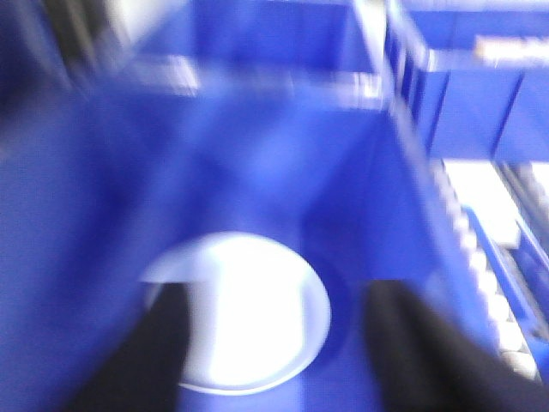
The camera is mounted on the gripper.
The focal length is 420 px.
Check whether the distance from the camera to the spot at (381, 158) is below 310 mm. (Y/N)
N.
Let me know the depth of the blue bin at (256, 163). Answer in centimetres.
About 49.1 cm.
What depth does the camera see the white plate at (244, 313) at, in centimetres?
About 42.1 cm.
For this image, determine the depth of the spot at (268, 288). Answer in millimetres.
About 446 mm.
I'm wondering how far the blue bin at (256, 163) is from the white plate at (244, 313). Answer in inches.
About 6.7 in.
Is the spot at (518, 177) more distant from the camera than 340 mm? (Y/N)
Y.
